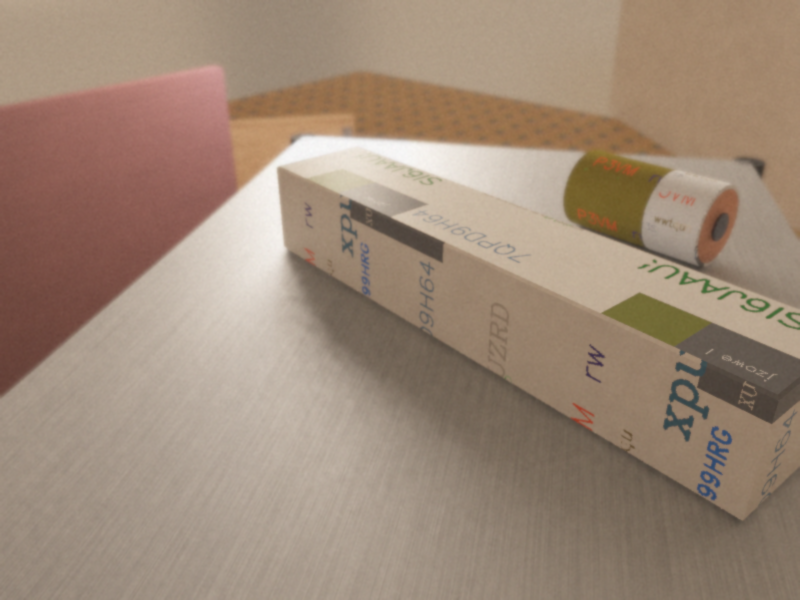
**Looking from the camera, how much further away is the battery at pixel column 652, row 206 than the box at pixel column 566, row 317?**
89 mm

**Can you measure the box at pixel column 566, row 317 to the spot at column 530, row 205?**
162 mm

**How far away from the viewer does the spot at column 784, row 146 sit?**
3370 mm

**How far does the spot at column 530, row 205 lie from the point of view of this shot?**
344 mm

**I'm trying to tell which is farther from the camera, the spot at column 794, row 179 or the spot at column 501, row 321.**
the spot at column 794, row 179

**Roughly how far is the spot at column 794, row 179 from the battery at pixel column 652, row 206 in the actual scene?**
3529 mm

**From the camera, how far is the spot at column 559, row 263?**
208 mm

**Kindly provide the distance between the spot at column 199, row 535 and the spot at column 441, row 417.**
72 mm

